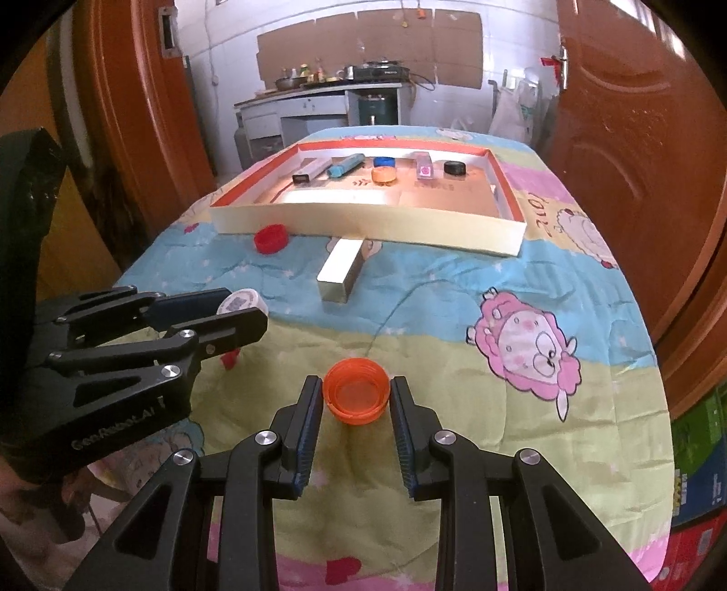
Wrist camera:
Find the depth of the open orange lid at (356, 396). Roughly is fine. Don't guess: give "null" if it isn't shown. approx. 12 cm
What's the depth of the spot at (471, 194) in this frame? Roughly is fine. approx. 27 cm
